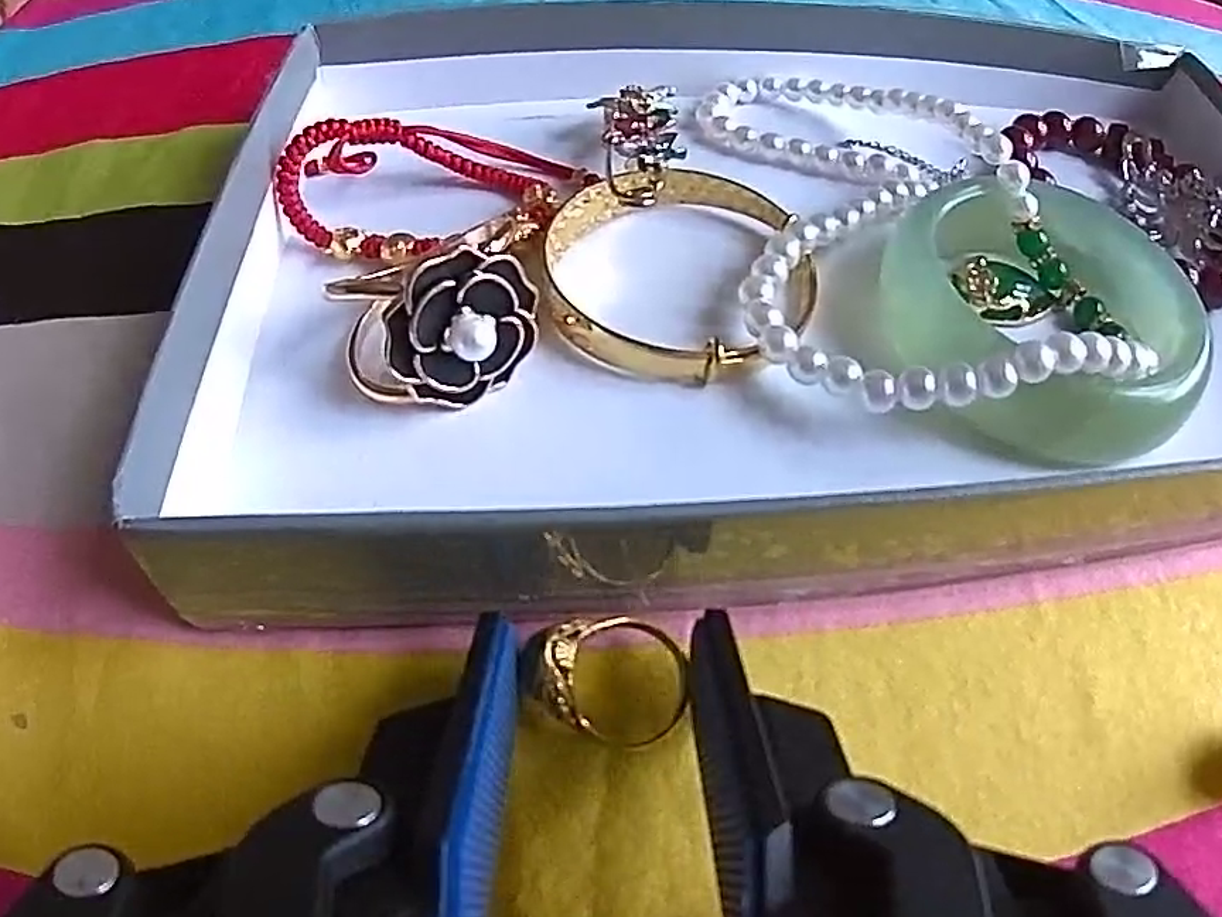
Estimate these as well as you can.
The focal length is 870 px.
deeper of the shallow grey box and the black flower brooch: the black flower brooch
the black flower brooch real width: 3cm
